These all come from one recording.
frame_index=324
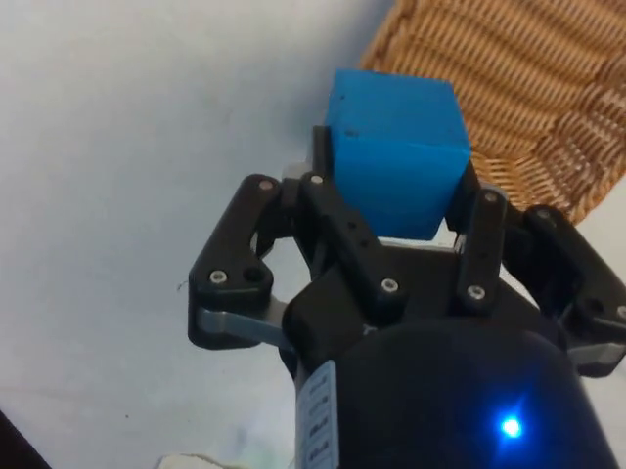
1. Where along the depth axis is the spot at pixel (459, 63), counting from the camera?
~37.7 cm
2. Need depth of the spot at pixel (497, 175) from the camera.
~42.4 cm
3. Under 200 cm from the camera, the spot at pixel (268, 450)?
Yes
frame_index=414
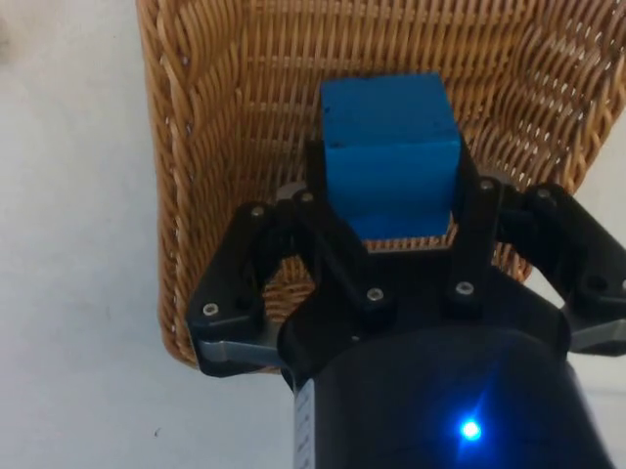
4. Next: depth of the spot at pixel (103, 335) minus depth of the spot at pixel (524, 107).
~14.3 cm
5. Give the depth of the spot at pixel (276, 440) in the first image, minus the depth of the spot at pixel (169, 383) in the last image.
21.7 cm
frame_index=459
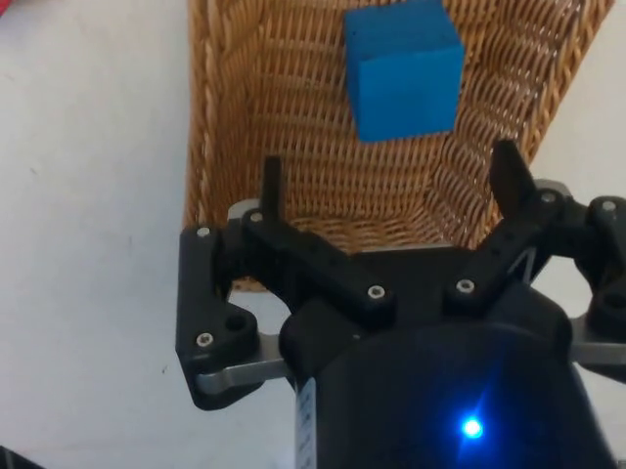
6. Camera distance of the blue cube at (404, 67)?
~28.4 cm
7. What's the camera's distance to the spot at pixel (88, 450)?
~67.4 cm
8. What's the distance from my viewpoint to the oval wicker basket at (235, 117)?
~33.5 cm
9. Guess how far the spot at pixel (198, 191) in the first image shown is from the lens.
~45.1 cm
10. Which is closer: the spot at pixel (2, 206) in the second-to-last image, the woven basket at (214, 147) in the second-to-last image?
The woven basket at (214, 147) in the second-to-last image
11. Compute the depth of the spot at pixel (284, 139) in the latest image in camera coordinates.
~37.2 cm
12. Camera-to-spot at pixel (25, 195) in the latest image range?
~40.8 cm
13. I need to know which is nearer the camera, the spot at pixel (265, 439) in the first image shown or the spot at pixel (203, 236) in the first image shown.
The spot at pixel (203, 236) in the first image shown
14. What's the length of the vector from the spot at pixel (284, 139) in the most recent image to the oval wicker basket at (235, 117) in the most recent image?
~4.6 cm
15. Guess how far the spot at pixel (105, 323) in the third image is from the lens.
~51.3 cm
